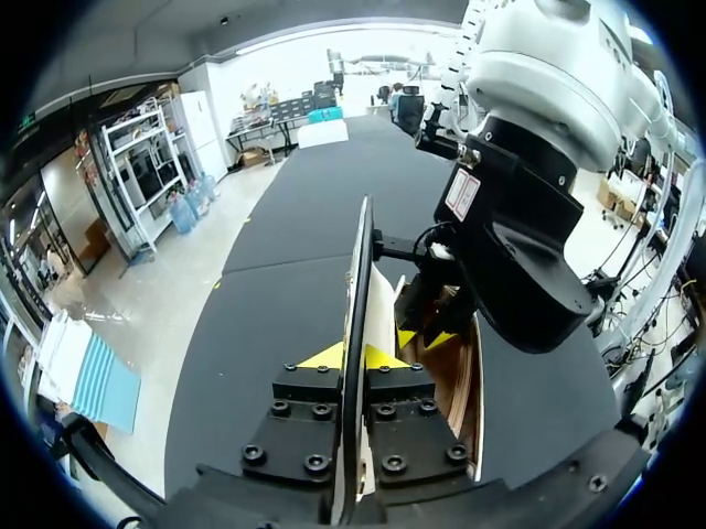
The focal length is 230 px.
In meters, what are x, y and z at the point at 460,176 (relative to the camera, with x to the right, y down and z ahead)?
(0.065, -0.051, 0.123)

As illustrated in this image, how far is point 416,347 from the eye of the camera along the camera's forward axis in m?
0.25

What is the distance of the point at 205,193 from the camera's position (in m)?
3.02

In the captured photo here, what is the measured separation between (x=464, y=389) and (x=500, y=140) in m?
0.24

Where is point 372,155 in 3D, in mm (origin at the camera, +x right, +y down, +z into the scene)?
(89, -482, 981)

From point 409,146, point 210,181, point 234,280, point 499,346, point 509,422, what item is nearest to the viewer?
point 509,422

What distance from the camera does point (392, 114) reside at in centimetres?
425.2

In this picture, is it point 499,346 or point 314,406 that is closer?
point 314,406

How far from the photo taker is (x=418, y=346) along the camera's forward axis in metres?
0.25

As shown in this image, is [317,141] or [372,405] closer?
[372,405]

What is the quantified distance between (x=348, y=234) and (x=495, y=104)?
1.477ft

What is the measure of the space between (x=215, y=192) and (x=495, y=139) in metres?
4.23

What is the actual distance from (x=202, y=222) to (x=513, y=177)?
3414 millimetres

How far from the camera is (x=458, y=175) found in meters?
0.13

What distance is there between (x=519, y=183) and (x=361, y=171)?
2.668ft

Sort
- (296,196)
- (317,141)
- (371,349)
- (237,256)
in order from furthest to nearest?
(317,141), (296,196), (237,256), (371,349)

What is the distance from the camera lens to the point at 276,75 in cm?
376.4

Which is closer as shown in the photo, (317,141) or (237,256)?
(237,256)

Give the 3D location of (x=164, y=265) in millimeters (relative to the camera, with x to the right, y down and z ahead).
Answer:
(-2152, 32, 2042)

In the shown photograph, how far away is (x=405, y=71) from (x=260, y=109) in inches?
158.37

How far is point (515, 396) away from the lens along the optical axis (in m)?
0.21

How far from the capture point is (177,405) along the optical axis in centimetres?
24.4

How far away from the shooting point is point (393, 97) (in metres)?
4.05
